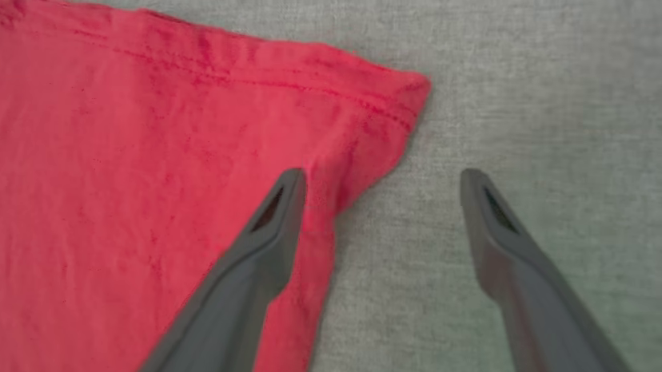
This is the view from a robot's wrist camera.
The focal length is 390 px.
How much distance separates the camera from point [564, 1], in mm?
Looks like 116 millimetres.
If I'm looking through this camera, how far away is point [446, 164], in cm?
It's 12 centimetres away.
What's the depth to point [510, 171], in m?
0.12 metres, roughly.
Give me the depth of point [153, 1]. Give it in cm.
Roughly 18 centimetres from the viewpoint.
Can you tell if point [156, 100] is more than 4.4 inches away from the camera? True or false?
true
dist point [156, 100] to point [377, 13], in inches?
Just about 4 inches.
